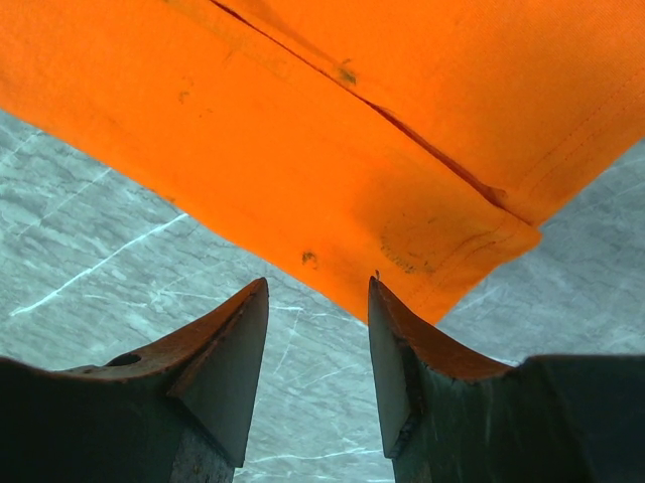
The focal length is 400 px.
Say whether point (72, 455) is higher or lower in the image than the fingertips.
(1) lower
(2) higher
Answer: (1) lower
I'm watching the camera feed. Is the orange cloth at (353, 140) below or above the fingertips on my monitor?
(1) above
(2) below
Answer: (1) above
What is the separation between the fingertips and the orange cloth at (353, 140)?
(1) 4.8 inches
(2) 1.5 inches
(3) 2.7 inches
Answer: (3) 2.7 inches
